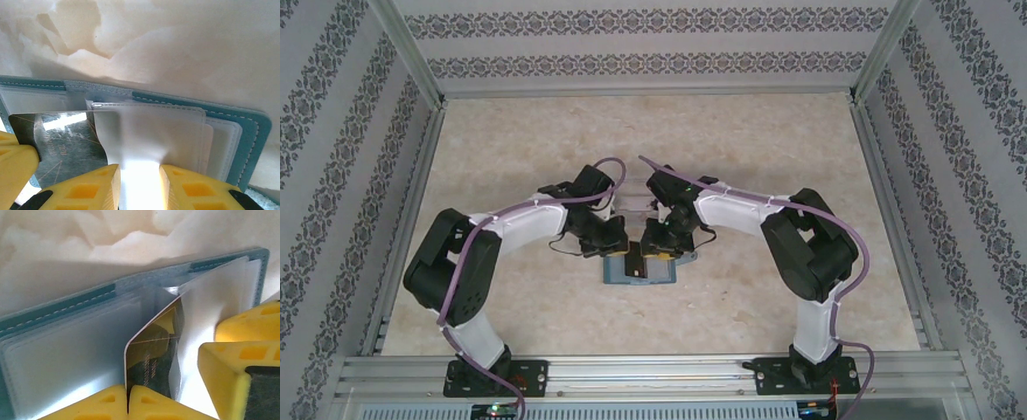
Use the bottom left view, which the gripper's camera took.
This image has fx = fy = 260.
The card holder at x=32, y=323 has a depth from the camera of 93 mm.
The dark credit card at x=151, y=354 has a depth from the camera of 108 mm.
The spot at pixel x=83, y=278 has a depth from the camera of 97 mm.
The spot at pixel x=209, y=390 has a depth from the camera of 121 mm.
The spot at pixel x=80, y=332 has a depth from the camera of 104 mm.
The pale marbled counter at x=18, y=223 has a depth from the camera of 77 mm.
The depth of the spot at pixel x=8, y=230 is 77 mm.
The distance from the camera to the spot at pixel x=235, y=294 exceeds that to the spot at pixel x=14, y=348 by 57 mm.
